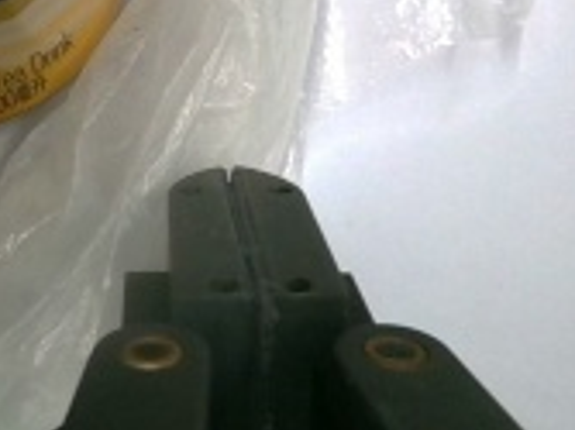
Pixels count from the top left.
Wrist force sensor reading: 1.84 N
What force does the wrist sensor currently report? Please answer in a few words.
1.84 N
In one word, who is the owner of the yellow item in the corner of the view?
Unknown
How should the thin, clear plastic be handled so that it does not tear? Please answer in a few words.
Grasp gently; avoid pulling sharply.
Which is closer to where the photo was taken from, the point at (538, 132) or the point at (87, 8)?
point at (87, 8)
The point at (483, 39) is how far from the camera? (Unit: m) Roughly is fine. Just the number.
0.14
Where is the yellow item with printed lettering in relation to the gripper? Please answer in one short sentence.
The yellow item is beyond the gripper, to its upper left.
